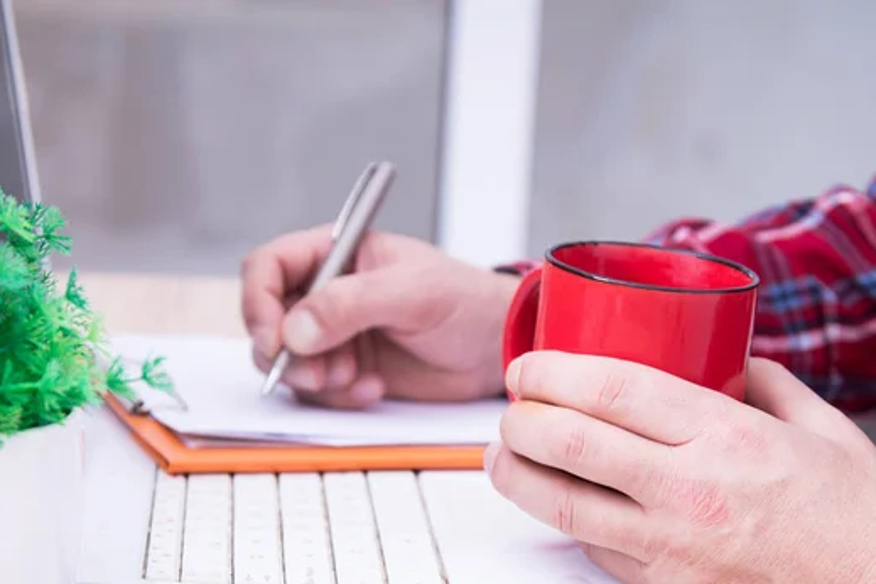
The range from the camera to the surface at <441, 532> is six hundred thirty-four millimetres.
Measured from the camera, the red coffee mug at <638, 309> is five hundred seventy-two millimetres away.
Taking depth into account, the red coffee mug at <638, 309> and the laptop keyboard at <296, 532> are one hundred fifty-six millimetres apart.
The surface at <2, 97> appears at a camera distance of six hundred sixty millimetres.
